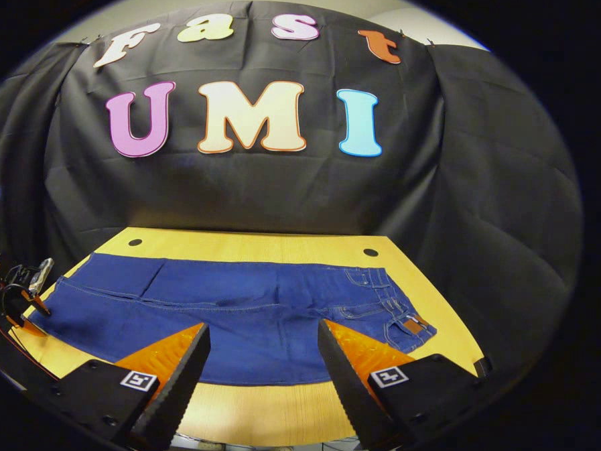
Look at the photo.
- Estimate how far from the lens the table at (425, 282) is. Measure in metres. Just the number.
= 0.558
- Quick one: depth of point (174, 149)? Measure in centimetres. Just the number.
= 55.7
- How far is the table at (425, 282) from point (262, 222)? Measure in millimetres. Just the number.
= 595
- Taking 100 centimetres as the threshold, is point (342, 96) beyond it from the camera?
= no
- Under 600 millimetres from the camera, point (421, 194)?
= no
